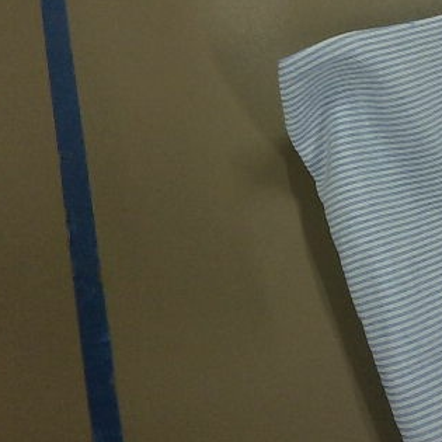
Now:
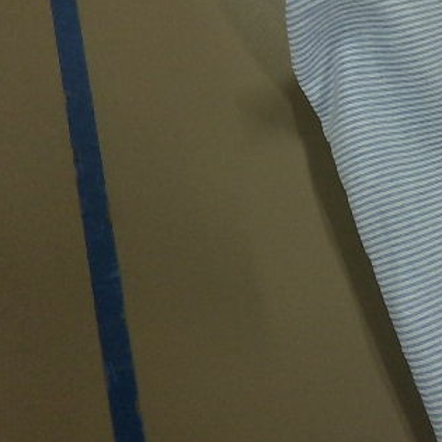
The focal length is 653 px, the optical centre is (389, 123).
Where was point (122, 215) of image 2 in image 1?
[112, 277]
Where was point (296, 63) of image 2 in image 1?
[290, 125]
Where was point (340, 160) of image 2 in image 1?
[333, 222]
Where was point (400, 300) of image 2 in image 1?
[392, 367]
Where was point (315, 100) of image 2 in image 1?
[308, 160]
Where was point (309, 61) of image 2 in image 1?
[302, 122]
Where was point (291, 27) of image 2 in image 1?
[284, 90]
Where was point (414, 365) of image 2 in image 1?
[405, 432]
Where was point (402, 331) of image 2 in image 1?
[393, 401]
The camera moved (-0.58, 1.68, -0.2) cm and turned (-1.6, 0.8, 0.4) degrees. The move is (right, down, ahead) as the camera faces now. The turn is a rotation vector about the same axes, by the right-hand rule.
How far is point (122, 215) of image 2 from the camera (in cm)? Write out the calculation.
Match in image 1: (112, 277)
Lens distortion: small
With the camera's turn undone = (112, 277) rotated by (1.6, -0.8, -0.4) degrees = (104, 261)
Shift in y = 261 - 215 = 46 px
Pixels from centre = 261 - 123 = 138 px
Depth = (focal length * move down - pixels from centre * move ahead) / shift = (653 * 1.68 - 138 * (-0.2)) / 46 = (1097.04 - (-27.6)) / 46 = 1124.64 / 46 = 24.4 cm
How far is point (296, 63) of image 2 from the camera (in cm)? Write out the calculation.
Match in image 1: (290, 125)
Lens distortion: small
With the camera's turn undone = (290, 125) rotated by (1.6, -0.8, -0.4) degrees = (281, 107)
Shift in y = 107 - 63 = 44 px
Pixels from centre = 107 - 123 = -16 px
Depth = (focal length * move down - pixels from centre * move ahead) / shift = (653 * 1.68 - (-16) * (-0.2)) / 44 = (1097.04 - 3.2) / 44 = 1093.84 / 44 = 24.9 cm
